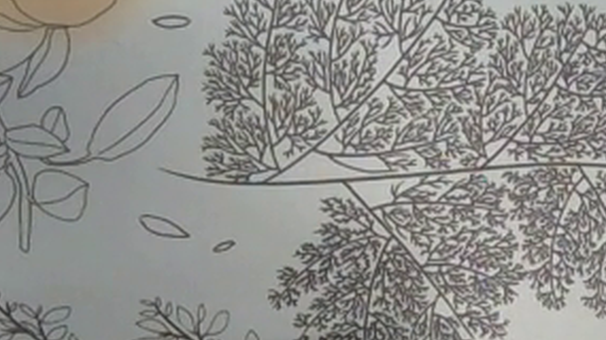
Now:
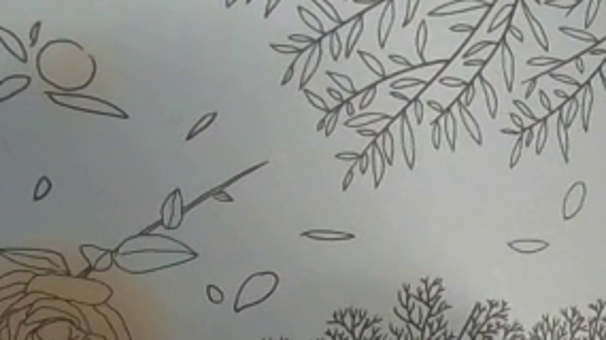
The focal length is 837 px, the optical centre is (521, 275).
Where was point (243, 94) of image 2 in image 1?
out of view
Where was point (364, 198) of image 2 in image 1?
out of view
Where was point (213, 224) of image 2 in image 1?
out of view
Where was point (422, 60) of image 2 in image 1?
out of view
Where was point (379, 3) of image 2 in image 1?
out of view
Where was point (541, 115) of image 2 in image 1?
out of view
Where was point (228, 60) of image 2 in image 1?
out of view
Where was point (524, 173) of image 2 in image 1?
out of view
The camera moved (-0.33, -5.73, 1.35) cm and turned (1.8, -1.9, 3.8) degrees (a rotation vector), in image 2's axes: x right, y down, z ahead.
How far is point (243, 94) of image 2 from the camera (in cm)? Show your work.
Match in image 1: out of view, so can't triangulate
Depth by eye ≈ 13.3 cm
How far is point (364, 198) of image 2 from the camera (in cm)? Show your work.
Match in image 1: out of view, so can't triangulate
Depth by eye ≈ 14.3 cm
